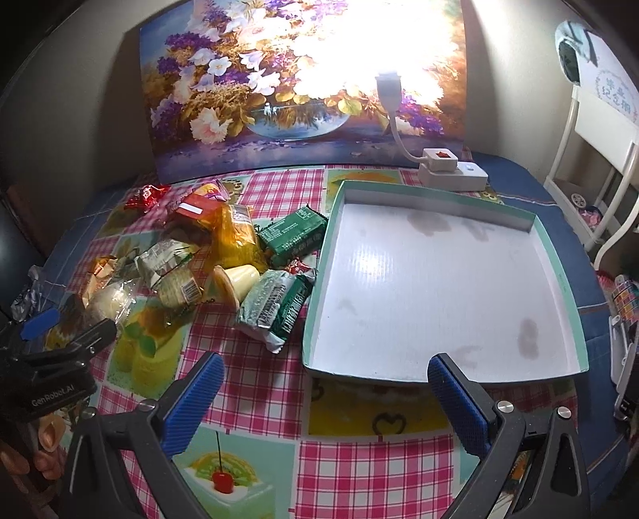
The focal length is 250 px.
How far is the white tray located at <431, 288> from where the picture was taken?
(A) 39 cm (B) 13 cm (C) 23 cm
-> (C)
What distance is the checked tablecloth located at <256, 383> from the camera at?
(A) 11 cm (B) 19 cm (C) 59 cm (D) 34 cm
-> (B)
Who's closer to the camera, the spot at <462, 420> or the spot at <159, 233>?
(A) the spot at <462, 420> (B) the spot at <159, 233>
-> (A)
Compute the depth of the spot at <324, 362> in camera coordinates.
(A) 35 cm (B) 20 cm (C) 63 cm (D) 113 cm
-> (B)
